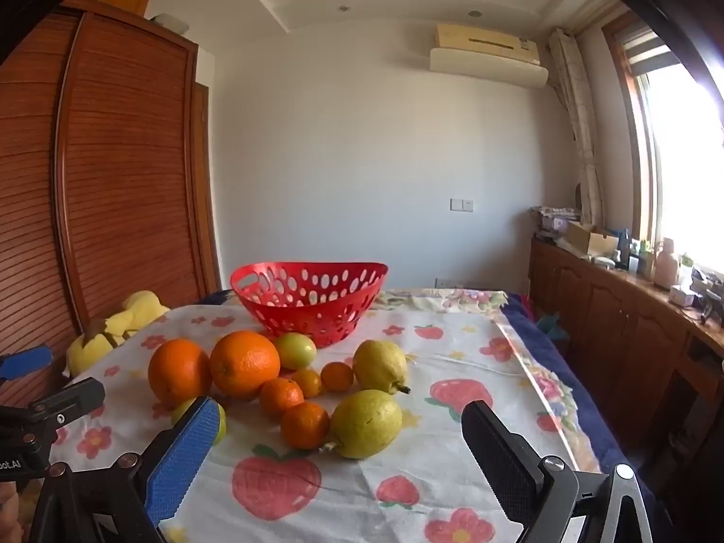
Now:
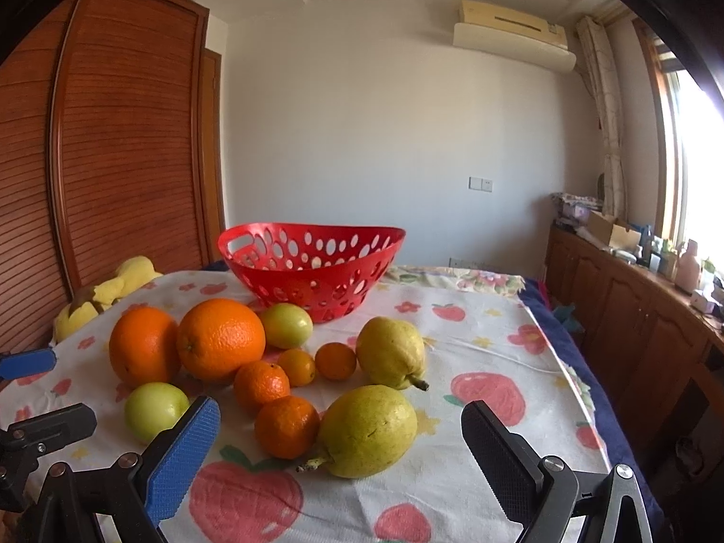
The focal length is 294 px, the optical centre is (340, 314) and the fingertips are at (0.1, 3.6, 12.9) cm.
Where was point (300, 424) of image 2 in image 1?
[316, 420]
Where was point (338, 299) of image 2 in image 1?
[335, 327]
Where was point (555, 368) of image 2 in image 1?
[520, 371]
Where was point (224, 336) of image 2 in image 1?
[251, 360]
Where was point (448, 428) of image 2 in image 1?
[429, 422]
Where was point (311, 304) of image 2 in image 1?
[313, 332]
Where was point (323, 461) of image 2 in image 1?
[335, 445]
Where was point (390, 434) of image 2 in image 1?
[382, 422]
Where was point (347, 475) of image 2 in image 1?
[353, 456]
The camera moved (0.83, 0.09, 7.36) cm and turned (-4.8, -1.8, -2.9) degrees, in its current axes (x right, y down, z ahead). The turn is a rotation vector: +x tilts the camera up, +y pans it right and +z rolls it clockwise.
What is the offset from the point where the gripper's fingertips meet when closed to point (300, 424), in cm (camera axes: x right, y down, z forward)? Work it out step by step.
Same point in image 1: (316, 420)
Lens distortion: small
Corrected for the turn = (316, 420) rotated by (4.8, 1.8, 2.9) degrees = (321, 392)
Disparity in y = 392 - 424 = -32 px
Pixels from centre = 392 - 314 = 78 px
Depth = (focal length · move down - pixels from centre · move ahead) / disparity = (294 · 0.09 - 78 · 7.36) / (-32) = (26.46 - 574.08) / (-32) = -547.62 / (-32) = 17.1 cm
Right of the camera ≈ -2.5 cm
Down from the camera ≈ 6.8 cm
Offset = (right, down, depth) - fingertips = (-2.5, 6.8, 17.1) - (0.1, 3.6, 12.9) = (-2.6, 3.2, 4.2) cm
Would closing now pinch that exact spot? no
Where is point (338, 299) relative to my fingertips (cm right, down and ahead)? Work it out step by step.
Same point in image 1: (335, 327)
Lens distortion: small
Corrected for the turn = (335, 327) rotated by (4.8, 1.8, 2.9) degrees = (344, 302)
Disparity in x = 344 - 338 = 6 px, too small to triangulate
Depth by eye ≈ 32.4 cm
Right of the camera = (x - centre x) · depth / focal length = (338 - 340) · 32.4 / 294 = -0.2 cm
Down from the camera = (y - centre y) · depth / focal length = (299 - 314) · 32.4 / 294 = -1.7 cm
Offset = (right, down, depth) - fingertips = (-0.2, -1.7, 32.4) - (0.1, 3.6, 12.9) = (-0.3, -5.3, 19.5) cm
Would closing now pinch that exact spot? no
